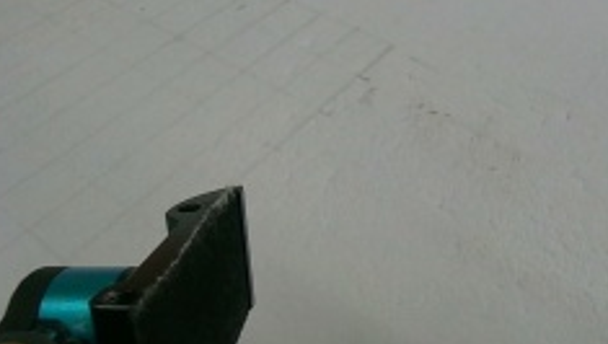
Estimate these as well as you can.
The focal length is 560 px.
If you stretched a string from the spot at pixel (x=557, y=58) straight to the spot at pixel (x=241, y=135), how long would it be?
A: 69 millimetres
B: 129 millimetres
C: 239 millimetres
B
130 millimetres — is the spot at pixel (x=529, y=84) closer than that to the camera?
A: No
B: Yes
A
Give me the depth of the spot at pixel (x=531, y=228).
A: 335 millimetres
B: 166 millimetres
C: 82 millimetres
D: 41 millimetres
B
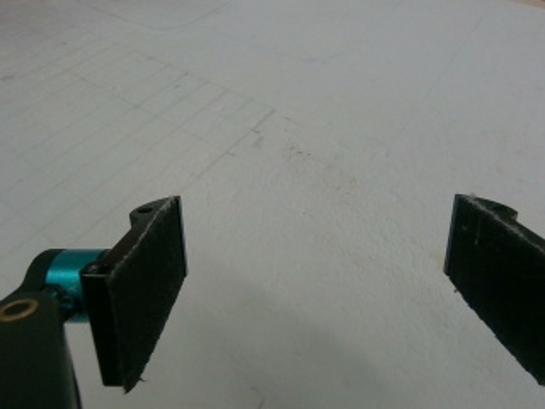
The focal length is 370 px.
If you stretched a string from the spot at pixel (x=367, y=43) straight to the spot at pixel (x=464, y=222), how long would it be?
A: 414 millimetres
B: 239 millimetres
B
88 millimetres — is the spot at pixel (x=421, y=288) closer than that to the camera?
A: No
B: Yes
A
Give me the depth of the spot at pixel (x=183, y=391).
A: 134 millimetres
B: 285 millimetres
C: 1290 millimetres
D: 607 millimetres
A
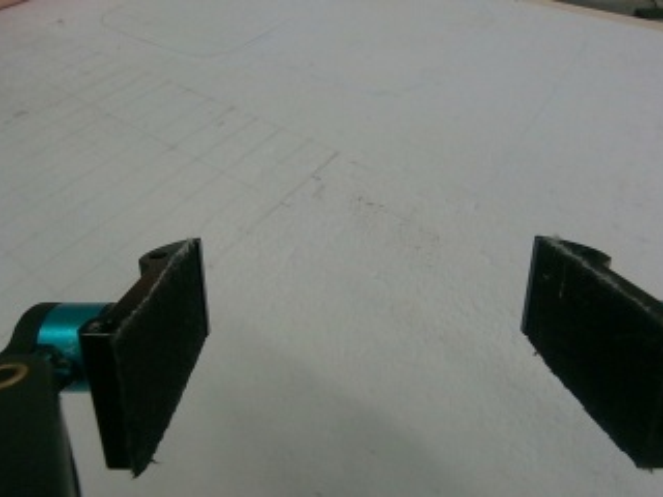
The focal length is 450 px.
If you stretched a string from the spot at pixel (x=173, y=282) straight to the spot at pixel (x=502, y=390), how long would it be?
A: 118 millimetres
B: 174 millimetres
A
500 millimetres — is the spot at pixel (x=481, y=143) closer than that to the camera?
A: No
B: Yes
B
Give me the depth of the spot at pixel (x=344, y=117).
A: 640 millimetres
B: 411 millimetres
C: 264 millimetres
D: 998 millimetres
C
